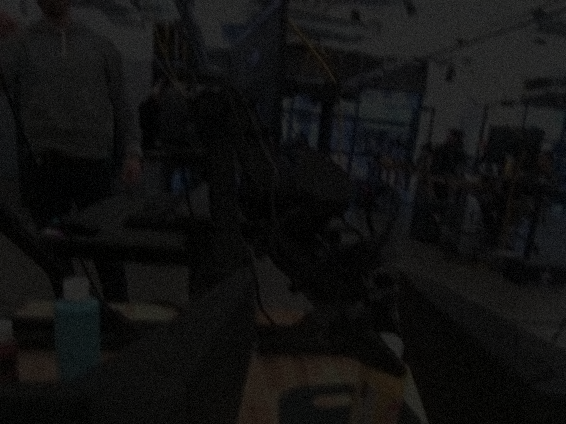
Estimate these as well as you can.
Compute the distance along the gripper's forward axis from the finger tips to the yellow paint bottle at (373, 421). ~25.3 centimetres
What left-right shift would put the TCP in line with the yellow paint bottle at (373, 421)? Right 7.2 centimetres
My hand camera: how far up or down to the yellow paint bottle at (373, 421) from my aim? Down 27.1 centimetres
